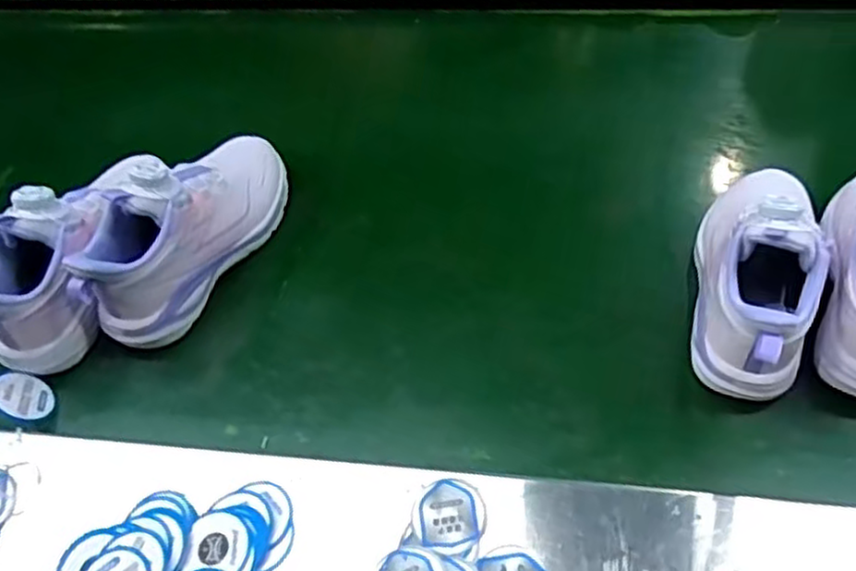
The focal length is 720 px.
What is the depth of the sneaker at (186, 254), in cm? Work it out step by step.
Edges: (266, 139), (101, 329)
True size parallel to the image plane ≈ 20.8 cm
Size in pixels = √((266 - 101)² + (329 - 139)²) = 252 px
Distance = focal length × true size / size in pixels = 720 × 20.8 / 252 = 59.4 cm
